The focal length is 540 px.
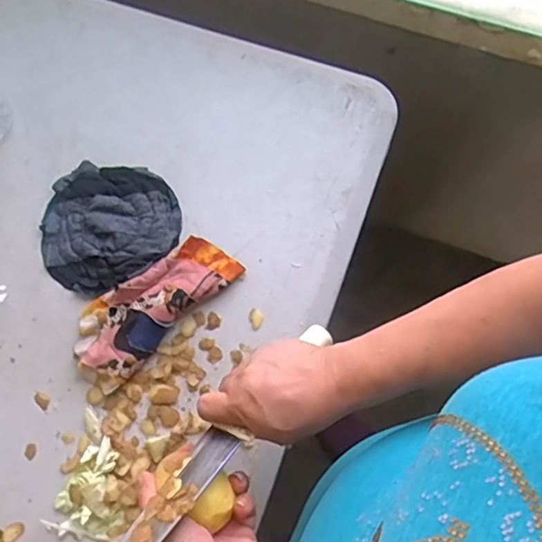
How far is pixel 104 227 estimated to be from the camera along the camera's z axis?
568 millimetres

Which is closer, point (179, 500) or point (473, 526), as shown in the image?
point (473, 526)

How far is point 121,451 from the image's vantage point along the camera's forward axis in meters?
0.515

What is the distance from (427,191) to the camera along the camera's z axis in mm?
1074

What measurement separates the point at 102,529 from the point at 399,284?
0.910 metres

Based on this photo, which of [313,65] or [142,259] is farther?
[313,65]

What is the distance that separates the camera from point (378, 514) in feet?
1.078

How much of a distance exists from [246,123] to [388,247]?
684 mm

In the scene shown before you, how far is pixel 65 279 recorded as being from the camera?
568 millimetres

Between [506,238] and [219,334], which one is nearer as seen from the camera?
[219,334]

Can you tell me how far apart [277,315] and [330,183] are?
6.06 inches

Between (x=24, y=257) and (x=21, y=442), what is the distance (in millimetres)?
188

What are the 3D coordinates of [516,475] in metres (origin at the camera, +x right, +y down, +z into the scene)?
(0.101, 0.084, 0.223)

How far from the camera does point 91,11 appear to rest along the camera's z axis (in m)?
0.643

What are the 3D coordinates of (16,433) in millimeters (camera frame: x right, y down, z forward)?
(-248, 159, 530)

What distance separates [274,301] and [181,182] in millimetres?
166

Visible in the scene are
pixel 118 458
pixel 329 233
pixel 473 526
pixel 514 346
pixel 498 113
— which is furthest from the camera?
pixel 498 113

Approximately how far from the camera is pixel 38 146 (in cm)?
60.9

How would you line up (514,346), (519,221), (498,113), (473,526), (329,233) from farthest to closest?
(519,221), (498,113), (329,233), (514,346), (473,526)

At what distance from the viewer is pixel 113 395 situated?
0.534 meters

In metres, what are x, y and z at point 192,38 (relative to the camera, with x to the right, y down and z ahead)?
(-0.091, -0.270, 0.630)

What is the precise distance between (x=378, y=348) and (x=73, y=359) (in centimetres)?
32.2

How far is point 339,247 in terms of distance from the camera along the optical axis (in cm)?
56.8
